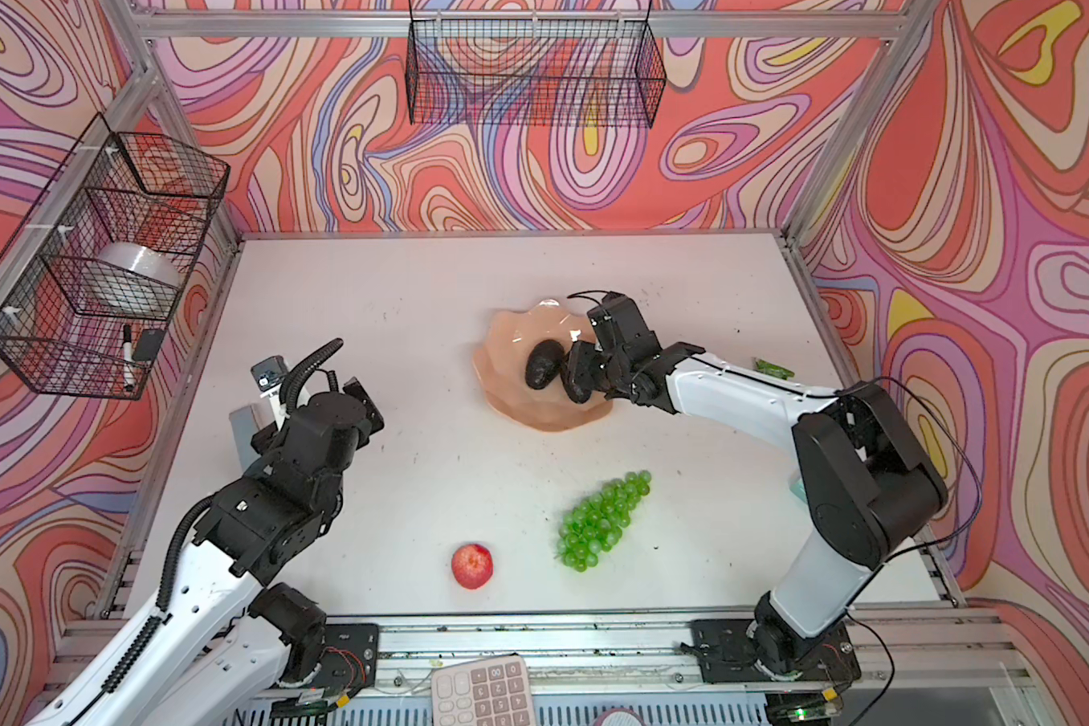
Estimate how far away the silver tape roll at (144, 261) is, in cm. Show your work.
Endpoints: (102, 246), (185, 276)
Real size ≈ 10.7 cm
Apparent size = sqrt((185 - 102)^2 + (276 - 246)^2) = 88 px
Focal length ≈ 590 px
Depth = focal length * real size / apparent size = 590 * 10.7 / 88 = 71.7 cm
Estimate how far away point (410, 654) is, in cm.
76.2
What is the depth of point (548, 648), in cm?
76.5
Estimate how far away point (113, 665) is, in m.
0.435
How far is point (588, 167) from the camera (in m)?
1.168
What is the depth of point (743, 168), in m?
1.171
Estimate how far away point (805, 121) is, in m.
1.096
